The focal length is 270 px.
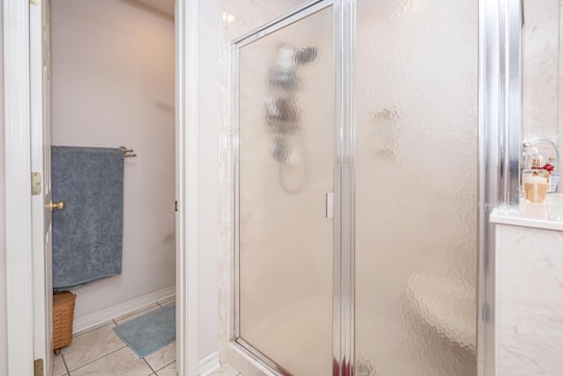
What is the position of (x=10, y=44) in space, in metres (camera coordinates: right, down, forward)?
(-1.03, -0.55, 0.97)

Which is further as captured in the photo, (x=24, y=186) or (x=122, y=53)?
(x=122, y=53)

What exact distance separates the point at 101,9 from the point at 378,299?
267 cm

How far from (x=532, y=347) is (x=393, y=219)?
48 cm

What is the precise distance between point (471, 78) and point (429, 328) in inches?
33.4

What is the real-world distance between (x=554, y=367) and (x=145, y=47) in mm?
2893

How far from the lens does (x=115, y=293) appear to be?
2158mm

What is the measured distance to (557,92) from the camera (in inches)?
55.0

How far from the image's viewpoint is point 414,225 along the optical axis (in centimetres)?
101

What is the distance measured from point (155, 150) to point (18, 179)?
4.57ft

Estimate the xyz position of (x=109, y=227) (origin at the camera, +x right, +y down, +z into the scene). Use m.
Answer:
(-1.32, 0.30, 2.02)

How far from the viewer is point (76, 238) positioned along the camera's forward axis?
187 cm

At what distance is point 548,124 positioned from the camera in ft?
4.69

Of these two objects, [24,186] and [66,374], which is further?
[66,374]

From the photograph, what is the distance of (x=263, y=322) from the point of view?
159cm

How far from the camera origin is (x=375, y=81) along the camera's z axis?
3.56ft

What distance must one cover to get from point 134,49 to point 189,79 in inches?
45.9

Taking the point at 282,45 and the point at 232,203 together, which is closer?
the point at 282,45

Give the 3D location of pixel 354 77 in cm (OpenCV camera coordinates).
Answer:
(30, -46, 114)

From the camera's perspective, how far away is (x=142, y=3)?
2.19 m

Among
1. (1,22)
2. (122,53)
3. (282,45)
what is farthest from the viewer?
(122,53)

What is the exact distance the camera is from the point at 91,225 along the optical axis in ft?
6.34

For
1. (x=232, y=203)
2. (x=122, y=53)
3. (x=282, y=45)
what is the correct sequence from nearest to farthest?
(x=282, y=45) < (x=232, y=203) < (x=122, y=53)
